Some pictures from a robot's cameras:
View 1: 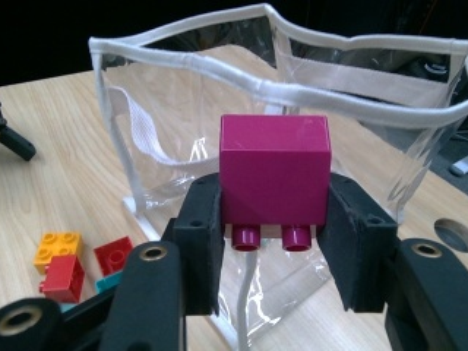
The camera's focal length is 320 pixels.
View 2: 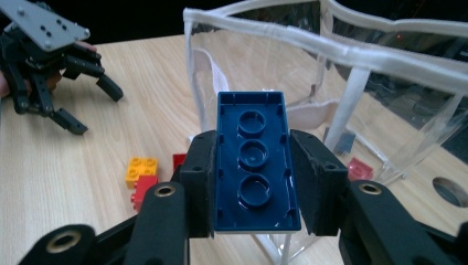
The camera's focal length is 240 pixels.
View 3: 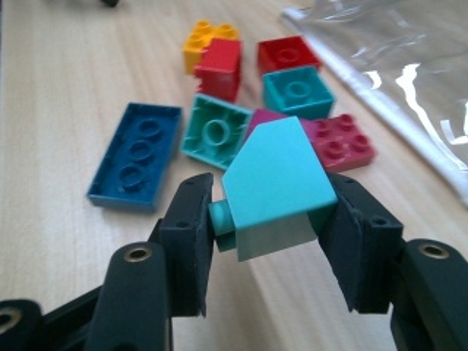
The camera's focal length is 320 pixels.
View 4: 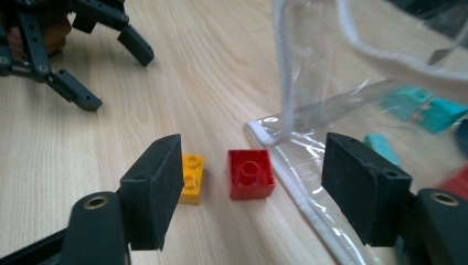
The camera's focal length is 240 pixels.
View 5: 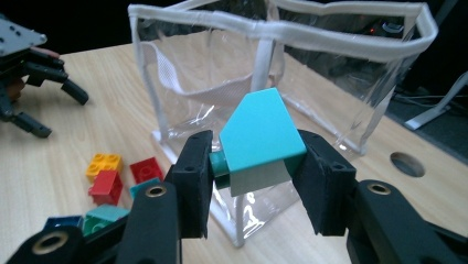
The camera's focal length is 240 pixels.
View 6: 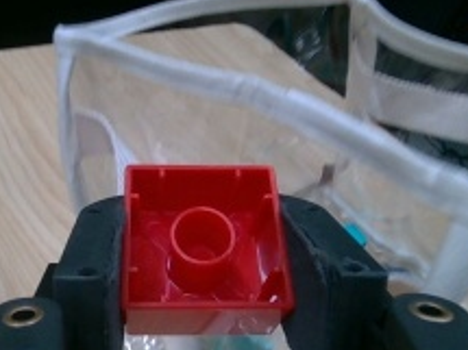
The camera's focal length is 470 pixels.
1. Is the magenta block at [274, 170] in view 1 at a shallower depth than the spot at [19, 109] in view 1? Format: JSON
{"estimate": true}
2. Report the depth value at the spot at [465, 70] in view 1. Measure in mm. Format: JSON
{"estimate_mm": 234}
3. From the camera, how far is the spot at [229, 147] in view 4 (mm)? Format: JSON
{"estimate_mm": 212}
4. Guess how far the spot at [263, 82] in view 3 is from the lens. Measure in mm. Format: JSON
{"estimate_mm": 187}
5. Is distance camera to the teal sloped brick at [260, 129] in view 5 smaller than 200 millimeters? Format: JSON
{"estimate": true}
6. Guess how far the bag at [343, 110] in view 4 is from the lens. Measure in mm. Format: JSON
{"estimate_mm": 252}
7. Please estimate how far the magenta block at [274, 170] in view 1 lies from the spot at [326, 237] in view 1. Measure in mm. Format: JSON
{"estimate_mm": 26}
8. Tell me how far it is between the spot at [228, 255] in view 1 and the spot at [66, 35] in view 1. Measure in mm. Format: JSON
{"estimate_mm": 1287}
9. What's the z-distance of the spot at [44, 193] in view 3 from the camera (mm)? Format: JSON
{"estimate_mm": 165}
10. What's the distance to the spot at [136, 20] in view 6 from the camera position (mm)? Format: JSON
{"estimate_mm": 281}
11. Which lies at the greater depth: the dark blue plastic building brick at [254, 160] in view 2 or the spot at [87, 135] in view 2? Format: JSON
{"estimate": "spot at [87, 135] in view 2"}
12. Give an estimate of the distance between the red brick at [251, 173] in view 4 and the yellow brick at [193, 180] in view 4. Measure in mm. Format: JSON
{"estimate_mm": 43}
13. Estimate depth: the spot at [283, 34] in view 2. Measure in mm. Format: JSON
{"estimate_mm": 183}
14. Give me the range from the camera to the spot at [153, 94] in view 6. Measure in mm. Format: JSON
{"estimate_mm": 205}
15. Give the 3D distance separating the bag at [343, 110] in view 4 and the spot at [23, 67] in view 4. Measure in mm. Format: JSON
{"estimate_mm": 286}
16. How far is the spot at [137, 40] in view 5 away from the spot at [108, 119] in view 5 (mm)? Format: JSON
{"estimate_mm": 161}
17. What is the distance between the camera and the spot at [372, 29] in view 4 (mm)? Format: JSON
{"estimate_mm": 373}
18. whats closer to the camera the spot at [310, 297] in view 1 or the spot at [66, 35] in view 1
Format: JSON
{"estimate": "spot at [310, 297] in view 1"}
